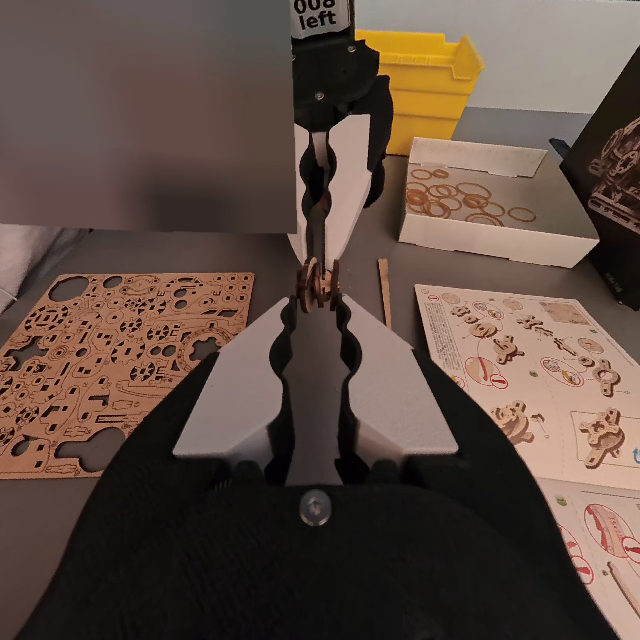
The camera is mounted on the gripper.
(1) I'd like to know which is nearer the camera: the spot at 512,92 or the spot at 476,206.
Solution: the spot at 476,206
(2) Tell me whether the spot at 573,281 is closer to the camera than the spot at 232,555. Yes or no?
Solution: no
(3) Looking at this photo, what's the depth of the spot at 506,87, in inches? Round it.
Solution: approximately 81 inches
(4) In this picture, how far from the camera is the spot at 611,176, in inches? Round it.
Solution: approximately 10 inches
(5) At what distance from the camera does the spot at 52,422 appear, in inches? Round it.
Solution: approximately 7 inches
